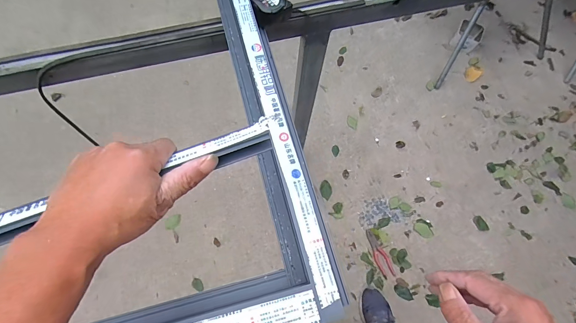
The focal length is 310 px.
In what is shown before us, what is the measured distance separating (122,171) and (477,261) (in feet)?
4.761

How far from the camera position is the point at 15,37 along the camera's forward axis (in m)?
1.536

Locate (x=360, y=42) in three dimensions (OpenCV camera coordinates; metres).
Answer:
(0.367, -0.611, 1.581)

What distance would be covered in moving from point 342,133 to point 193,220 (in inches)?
29.74

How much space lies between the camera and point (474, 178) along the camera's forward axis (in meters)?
1.432

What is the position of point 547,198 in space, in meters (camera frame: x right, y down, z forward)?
(1.134, 0.160, 1.431)

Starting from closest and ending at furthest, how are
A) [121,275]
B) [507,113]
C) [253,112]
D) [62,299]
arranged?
[62,299] < [253,112] < [121,275] < [507,113]

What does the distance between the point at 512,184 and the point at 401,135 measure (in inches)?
20.48

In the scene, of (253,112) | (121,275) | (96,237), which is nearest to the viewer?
(96,237)

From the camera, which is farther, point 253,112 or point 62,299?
point 253,112

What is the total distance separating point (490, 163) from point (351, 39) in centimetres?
87.9

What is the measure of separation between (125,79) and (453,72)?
5.228 ft

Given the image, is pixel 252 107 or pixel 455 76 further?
pixel 455 76

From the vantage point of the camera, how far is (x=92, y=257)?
0.248 meters

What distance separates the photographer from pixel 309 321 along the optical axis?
36.5 centimetres

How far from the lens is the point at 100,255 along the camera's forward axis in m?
0.254

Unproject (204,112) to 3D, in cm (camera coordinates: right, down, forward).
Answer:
(-40.8, -24.3, 148.7)

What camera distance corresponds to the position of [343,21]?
650 mm

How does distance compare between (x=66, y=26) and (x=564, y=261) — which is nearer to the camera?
(x=564, y=261)

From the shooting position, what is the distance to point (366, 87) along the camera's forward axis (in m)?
1.519

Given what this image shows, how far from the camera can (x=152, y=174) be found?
275mm

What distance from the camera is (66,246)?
0.236m

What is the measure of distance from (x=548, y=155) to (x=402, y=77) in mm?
752
